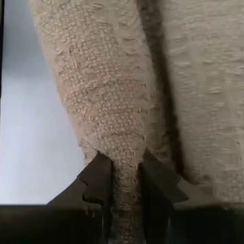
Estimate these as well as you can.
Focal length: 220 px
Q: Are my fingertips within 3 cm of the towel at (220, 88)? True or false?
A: False.
